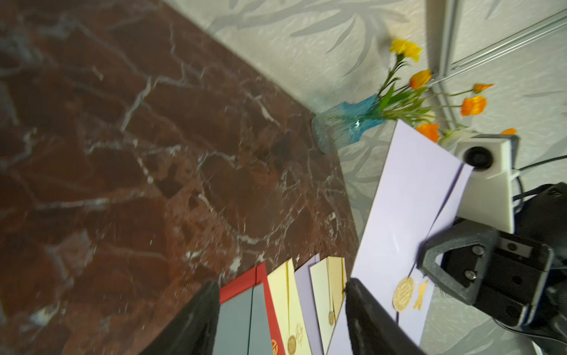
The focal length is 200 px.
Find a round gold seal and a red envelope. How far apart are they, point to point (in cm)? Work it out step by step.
Round gold seal: pixel (404, 290), depth ≈ 15.3 cm
Red envelope: pixel (255, 276), depth ≈ 29.7 cm
Offset across the image ≈ 14.7 cm
Depth offset = 29.7 - 15.3 = 14.4 cm
Straight-line distance = √(offset across the image² + depth offset²) = √(14.7² + 14.4²) = 20.6 cm
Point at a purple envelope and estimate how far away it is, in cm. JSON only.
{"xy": [302, 274], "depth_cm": 39.2}
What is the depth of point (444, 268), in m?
0.186
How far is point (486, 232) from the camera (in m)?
0.167
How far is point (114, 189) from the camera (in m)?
0.191
